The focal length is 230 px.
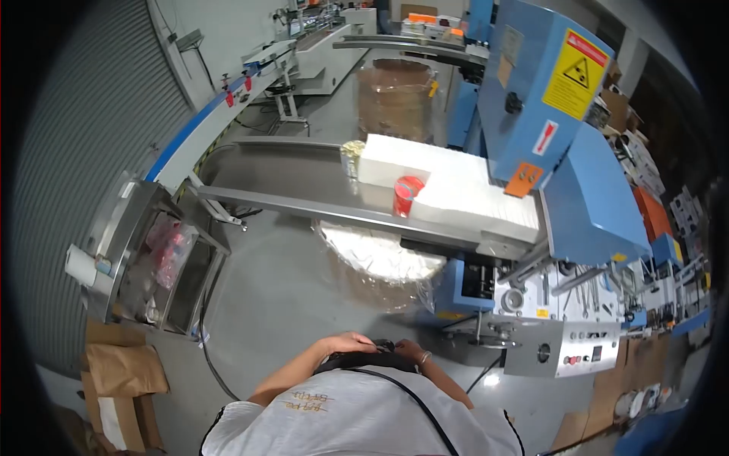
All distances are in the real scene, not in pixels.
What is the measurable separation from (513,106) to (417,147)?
352 millimetres

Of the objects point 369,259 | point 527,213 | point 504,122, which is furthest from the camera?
point 369,259

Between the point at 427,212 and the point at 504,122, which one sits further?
the point at 427,212

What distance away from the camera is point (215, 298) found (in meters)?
1.397

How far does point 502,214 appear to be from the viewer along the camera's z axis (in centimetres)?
54.7

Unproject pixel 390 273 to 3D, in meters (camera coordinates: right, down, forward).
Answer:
(0.074, 0.136, 0.839)

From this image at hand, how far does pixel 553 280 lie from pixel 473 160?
22.77 inches

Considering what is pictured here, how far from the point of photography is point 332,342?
48.7 centimetres

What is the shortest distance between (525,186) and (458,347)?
1.097 metres

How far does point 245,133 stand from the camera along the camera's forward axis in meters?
2.330

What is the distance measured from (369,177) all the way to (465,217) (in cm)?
31.7

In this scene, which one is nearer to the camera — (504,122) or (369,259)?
(504,122)

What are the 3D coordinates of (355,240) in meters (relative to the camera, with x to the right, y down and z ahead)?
(-0.056, 0.020, 0.917)

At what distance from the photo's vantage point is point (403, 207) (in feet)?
2.131

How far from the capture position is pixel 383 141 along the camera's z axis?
26.67 inches

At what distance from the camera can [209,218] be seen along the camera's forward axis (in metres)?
1.516

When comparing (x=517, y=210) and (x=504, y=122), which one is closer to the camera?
(x=504, y=122)

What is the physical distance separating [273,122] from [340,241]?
2056mm

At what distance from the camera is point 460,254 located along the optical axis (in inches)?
27.94

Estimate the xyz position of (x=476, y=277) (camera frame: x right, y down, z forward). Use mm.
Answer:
(517, 203, 1044)

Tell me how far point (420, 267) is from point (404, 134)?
1243 mm

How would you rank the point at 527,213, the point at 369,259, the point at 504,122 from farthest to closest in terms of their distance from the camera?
the point at 369,259 → the point at 527,213 → the point at 504,122

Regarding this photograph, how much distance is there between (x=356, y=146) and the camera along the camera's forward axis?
69.2 cm
